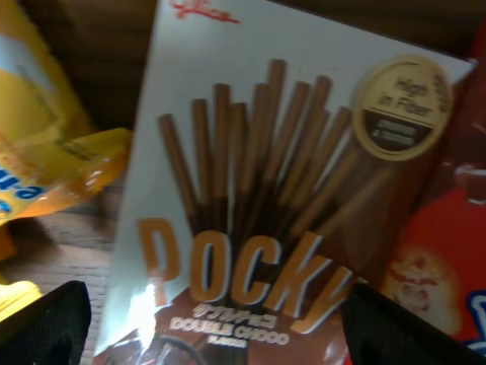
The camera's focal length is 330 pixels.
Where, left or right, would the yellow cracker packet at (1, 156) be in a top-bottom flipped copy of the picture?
left
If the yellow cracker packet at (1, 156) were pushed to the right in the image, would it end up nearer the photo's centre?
yes
